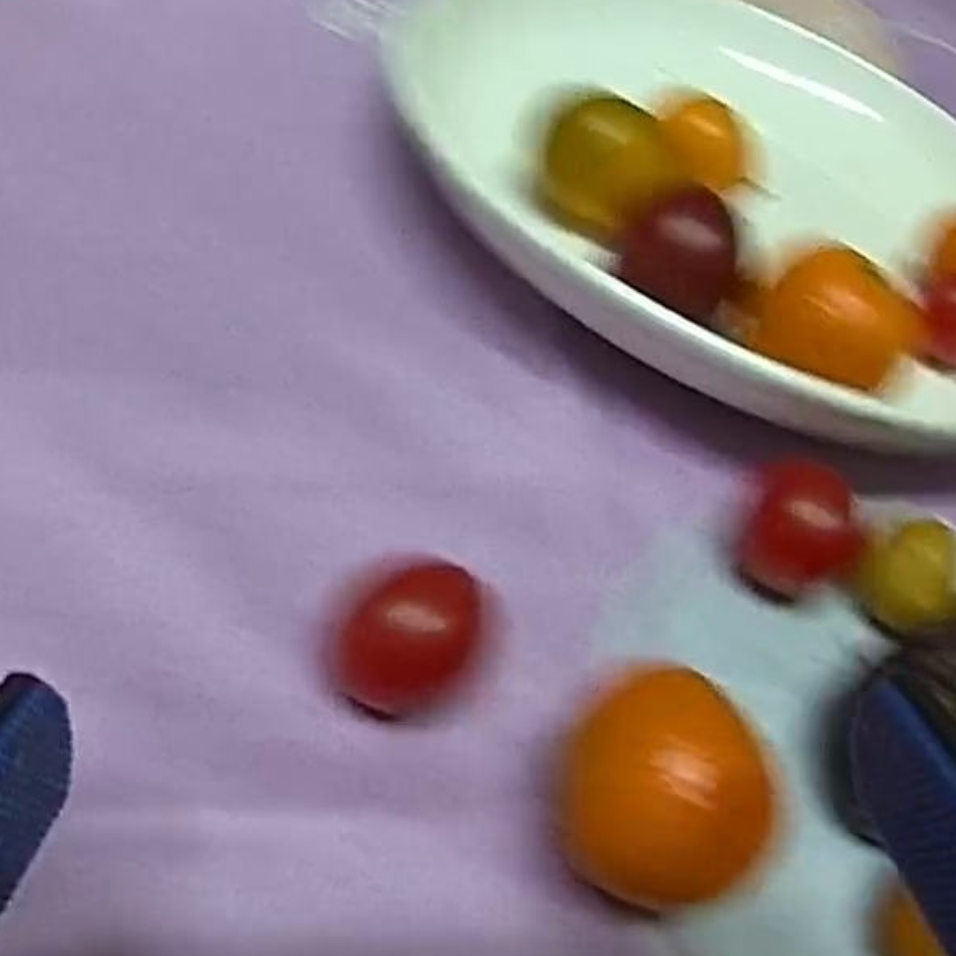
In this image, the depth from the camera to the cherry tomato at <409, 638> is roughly 16.3cm.
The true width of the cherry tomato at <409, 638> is 2.4cm.
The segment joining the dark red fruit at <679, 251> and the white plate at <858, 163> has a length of 18.6cm.
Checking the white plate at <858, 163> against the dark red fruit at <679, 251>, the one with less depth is the dark red fruit.
